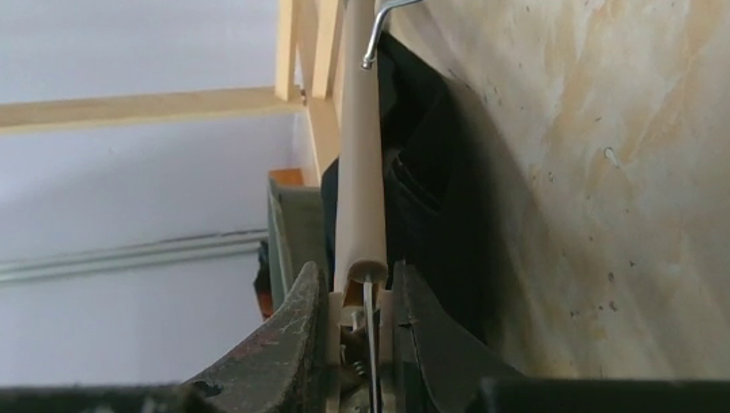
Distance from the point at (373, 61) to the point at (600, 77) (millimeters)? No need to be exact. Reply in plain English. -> Approximately 97 millimeters.
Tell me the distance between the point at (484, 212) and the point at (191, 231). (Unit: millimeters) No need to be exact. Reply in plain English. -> They're about 853 millimeters apart.
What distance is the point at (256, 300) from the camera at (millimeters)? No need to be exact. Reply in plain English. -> It's about 1046 millimeters away.
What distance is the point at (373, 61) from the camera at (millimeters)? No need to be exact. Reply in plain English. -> Close to 222 millimeters.
